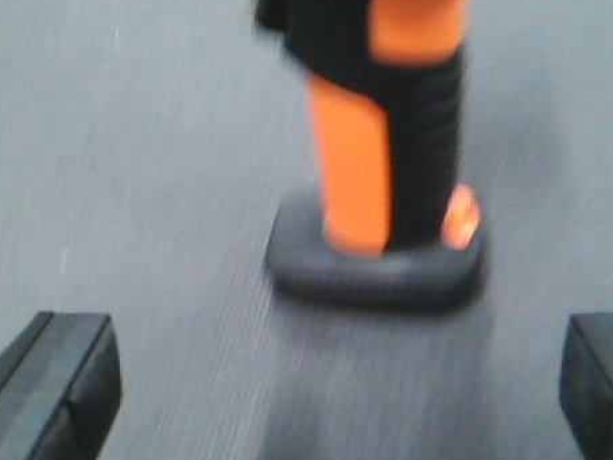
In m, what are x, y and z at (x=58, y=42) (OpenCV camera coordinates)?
(-0.144, -0.110, 0.391)

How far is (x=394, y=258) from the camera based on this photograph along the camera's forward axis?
0.232 m

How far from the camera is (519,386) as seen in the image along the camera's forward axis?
0.221 meters

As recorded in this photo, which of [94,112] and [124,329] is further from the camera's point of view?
[94,112]

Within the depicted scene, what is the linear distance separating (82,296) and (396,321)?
12.2 cm

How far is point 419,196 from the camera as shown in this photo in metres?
0.213

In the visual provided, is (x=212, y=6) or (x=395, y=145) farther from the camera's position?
(x=212, y=6)

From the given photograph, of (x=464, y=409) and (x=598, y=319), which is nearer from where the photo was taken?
(x=598, y=319)

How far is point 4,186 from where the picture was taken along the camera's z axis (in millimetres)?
315

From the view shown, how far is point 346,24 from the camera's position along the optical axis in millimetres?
169

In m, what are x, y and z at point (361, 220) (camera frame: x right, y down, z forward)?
(0.018, -0.003, 0.223)

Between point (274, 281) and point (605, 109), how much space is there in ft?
0.570

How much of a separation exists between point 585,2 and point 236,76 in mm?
197

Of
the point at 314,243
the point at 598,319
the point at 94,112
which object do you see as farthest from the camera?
the point at 94,112

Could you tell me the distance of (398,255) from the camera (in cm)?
23.2

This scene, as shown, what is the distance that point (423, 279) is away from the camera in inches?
9.03

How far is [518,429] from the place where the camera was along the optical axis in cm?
21.2

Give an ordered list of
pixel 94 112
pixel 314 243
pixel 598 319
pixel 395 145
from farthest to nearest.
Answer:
pixel 94 112 → pixel 314 243 → pixel 395 145 → pixel 598 319

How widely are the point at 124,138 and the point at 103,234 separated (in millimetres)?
61

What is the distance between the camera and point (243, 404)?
0.230 metres

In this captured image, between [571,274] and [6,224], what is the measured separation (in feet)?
0.771

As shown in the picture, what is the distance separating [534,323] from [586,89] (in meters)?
0.136

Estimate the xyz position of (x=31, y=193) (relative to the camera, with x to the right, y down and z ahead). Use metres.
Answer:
(-0.124, -0.017, 0.310)
